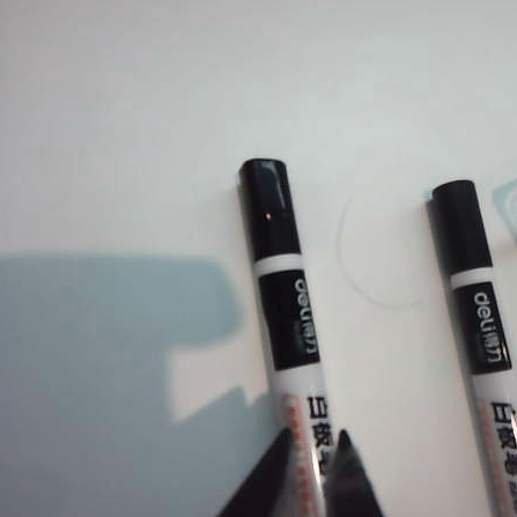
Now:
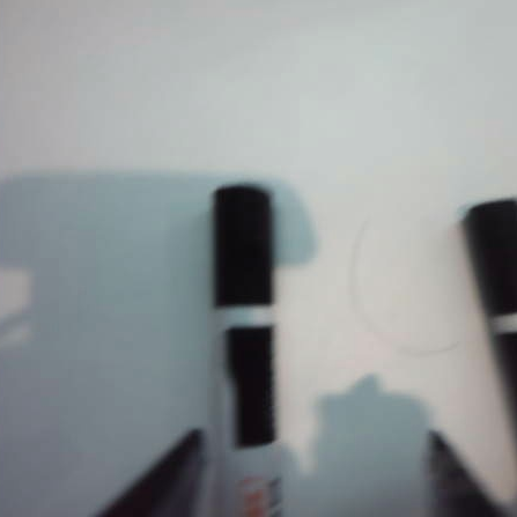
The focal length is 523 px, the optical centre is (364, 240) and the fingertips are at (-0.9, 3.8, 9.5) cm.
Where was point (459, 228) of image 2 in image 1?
[425, 207]
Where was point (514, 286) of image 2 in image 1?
[467, 249]
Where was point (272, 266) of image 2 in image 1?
[295, 224]
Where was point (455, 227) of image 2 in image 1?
[421, 206]
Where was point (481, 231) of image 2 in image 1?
[442, 206]
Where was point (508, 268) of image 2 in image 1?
[463, 235]
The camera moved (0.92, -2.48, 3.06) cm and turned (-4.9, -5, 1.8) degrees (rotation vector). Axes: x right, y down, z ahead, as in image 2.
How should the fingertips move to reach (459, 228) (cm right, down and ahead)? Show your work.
In image 1: (425, 207)
Lens distortion: small
With the camera's turn undone = (425, 207) rotated by (4.9, 5, -1.8) degrees = (471, 158)
Disparity in y = 158 − 228 = -70 px
Pixels from centre = 158 − 240 = -82 px
Depth = (focal length × move down − pixels from centre × move ahead) ÷ disparity = (523 × (-2.48) − (-82) × 3.06) ÷ (-70) = (-1297.04 − (-250.92)) ÷ (-70) = -1046.12 ÷ (-70) = 14.9 cm
Right of the camera = (x − centre x) × depth ÷ focal length = (459 − 364) × 14.9 ÷ 523 = 2.7 cm
Down from the camera = (y − centre y) × depth ÷ focal length = (228 − 240) × 14.9 ÷ 523 = -0.3 cm
Offset = (right, down, depth) − fingertips = (2.7, -0.3, 14.9) − (-0.9, 3.8, 9.5) = (3.6, -4.1, 5.4) cm
Between the fingers? no
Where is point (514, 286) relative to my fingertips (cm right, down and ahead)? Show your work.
In image 1: (467, 249)
Lens distortion: small
With the camera's turn undone = (467, 249) rotated by (4.9, 5, -1.8) degrees = (515, 200)
Disparity in y = 200 − 286 = -86 px
Pixels from centre = 200 − 240 = -40 px
Depth = (focal length × move down − pixels from centre × move ahead) ÷ disparity = (523 × (-2.48) − (-40) × 3.06) ÷ (-86) = (-1297.04 − (-122.4)) ÷ (-86) = -1174.64 ÷ (-86) = 13.7 cm
Right of the camera = (x − centre x) × depth ÷ focal length = (514 − 364) × 13.7 ÷ 523 = 3.9 cm
Down from the camera = (y − centre y) × depth ÷ focal length = (286 − 240) × 13.7 ÷ 523 = 1.2 cm
Offset = (right, down, depth) − fingertips = (3.9, 1.2, 13.7) − (-0.9, 3.8, 9.5) = (4.8, -2.6, 4.2) cm
Between the fingers? no
